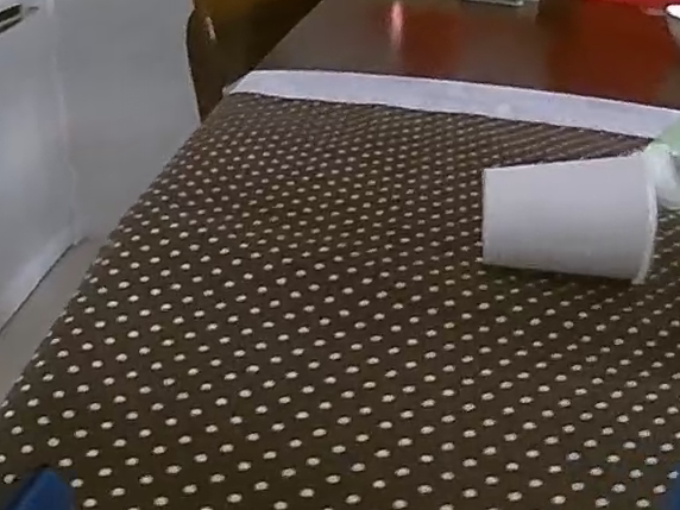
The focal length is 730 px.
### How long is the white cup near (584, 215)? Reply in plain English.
It's 91mm long.

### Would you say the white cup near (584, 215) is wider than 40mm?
Yes

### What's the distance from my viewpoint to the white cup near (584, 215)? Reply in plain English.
Somewhere near 369mm.

